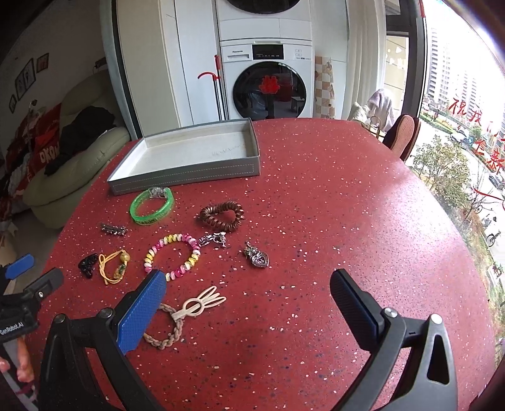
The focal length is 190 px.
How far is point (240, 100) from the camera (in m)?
1.13
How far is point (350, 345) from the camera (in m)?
0.13
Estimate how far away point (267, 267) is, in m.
0.20
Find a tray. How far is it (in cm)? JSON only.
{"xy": [220, 150], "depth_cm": 38.2}
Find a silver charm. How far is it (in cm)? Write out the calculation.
Pixel: (258, 257)
Endpoints: (244, 249), (268, 264)
Span in the image = sqrt((268 - 244)^2 + (264 - 249)^2) = 28 px
True span ≈ 3.1 cm
Depth = focal length * true span / span in the image = 190 * 3.1 / 28 = 21.0 cm
